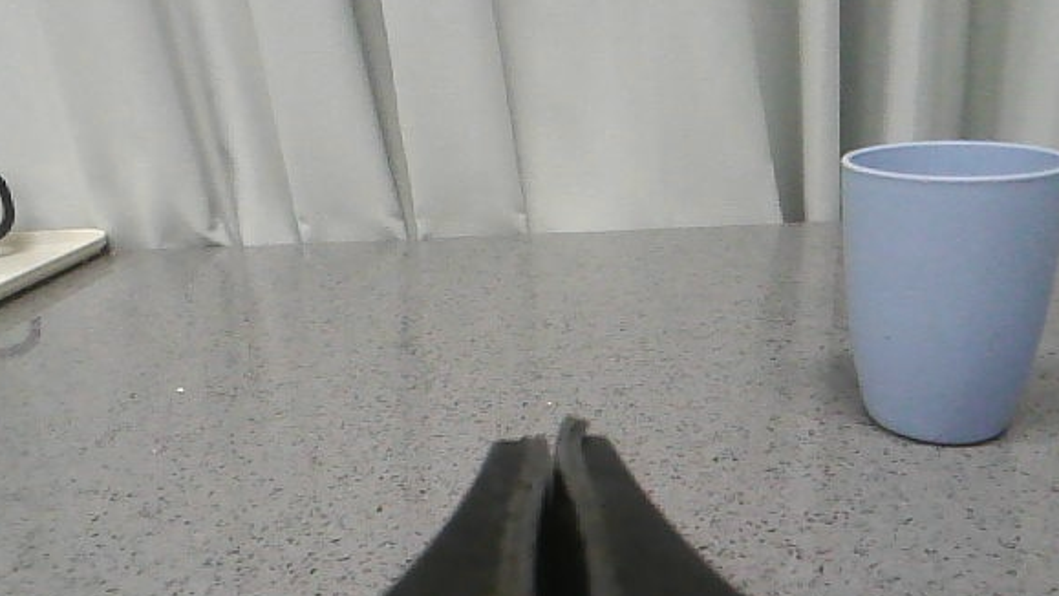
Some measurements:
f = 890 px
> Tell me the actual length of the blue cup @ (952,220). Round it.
12 cm
